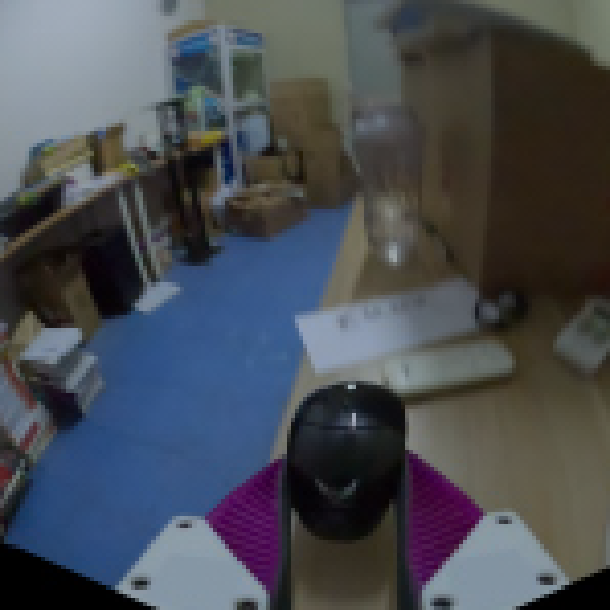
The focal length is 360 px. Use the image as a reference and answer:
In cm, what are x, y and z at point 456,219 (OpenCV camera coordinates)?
(20.3, -12.0, 44.6)

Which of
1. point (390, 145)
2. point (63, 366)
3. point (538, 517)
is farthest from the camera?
point (63, 366)

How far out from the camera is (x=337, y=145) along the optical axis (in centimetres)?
278.4

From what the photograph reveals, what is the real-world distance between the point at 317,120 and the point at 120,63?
6.135ft

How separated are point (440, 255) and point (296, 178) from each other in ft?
9.300

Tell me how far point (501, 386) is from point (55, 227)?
2.333 meters

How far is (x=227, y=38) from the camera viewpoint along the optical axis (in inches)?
96.06

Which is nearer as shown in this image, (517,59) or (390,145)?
(517,59)

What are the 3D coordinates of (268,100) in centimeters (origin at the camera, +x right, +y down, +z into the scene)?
(-40.7, -205.5, 316.5)

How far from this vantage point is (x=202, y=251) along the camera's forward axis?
2.441 m

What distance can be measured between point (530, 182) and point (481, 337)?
0.583 ft

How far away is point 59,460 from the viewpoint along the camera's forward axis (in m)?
1.067

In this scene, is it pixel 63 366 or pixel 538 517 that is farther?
pixel 63 366

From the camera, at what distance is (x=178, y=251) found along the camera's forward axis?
263.8cm

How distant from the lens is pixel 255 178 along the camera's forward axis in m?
3.098

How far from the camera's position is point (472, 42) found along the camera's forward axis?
271 mm

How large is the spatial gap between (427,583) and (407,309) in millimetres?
346

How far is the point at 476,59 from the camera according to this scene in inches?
10.84

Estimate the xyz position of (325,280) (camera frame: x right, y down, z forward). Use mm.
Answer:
(114, -140, 2017)

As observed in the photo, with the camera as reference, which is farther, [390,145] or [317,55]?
[317,55]

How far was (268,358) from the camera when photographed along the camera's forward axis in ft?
4.950

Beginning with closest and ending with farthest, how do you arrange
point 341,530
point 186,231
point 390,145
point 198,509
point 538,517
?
point 341,530 → point 538,517 → point 390,145 → point 198,509 → point 186,231

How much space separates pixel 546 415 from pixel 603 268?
0.257 metres
